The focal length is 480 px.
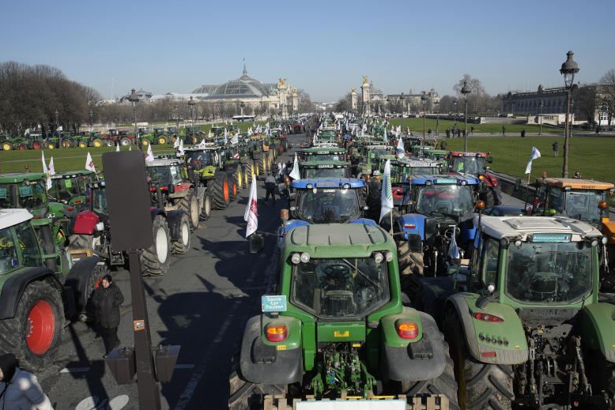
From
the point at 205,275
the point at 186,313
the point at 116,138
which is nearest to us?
the point at 186,313

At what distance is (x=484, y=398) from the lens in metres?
4.75

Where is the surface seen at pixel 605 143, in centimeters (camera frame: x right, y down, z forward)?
(3166, -651, 5268)

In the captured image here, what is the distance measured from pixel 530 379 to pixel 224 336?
4803 millimetres

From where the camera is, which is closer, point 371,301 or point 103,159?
point 103,159

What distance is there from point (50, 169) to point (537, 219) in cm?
1641

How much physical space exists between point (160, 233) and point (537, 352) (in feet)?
29.4

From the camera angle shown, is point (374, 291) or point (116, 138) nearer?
point (374, 291)

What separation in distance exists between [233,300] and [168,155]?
45.8 feet

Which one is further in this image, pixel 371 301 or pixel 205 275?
pixel 205 275

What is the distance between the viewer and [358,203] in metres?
10.4

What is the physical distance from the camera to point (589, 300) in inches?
206

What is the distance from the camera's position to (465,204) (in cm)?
1057

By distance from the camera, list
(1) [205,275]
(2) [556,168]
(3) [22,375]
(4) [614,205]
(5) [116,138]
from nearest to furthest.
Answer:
(3) [22,375]
(1) [205,275]
(4) [614,205]
(2) [556,168]
(5) [116,138]

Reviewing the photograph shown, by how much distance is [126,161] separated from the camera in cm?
376

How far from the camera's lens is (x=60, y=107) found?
6787 cm

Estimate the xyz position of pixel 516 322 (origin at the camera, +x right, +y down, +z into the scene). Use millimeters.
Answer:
(2118, 1197, 4935)

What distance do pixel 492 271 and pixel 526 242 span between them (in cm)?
61

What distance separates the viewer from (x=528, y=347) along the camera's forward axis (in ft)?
16.2

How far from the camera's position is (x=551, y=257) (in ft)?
17.2

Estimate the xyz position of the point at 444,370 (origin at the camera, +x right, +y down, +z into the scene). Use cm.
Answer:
(124, 150, 436)

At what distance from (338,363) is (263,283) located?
636cm

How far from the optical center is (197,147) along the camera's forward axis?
2299 cm
